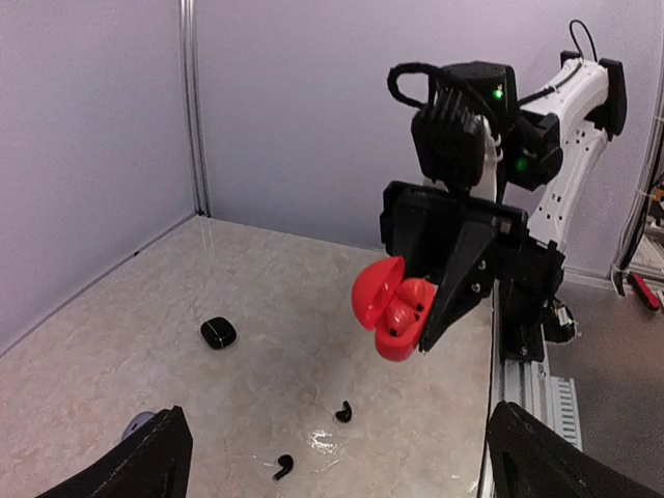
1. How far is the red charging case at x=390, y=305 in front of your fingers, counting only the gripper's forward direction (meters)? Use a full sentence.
In the pointing direction, the distance still to close between the jaws and the red charging case at x=390, y=305 is 0.088 m.
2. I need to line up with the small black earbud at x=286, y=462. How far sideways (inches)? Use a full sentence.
The off-center distance of the small black earbud at x=286, y=462 from the gripper centerline is 1.9 in to the left.
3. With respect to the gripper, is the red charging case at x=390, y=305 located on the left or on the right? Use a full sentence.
The red charging case at x=390, y=305 lies to the gripper's right.
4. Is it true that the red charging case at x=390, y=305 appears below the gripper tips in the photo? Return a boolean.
False.
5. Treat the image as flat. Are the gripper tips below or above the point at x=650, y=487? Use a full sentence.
The gripper tips appear above the point at x=650, y=487 in the image.
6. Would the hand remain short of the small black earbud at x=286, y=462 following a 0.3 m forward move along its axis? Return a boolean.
false
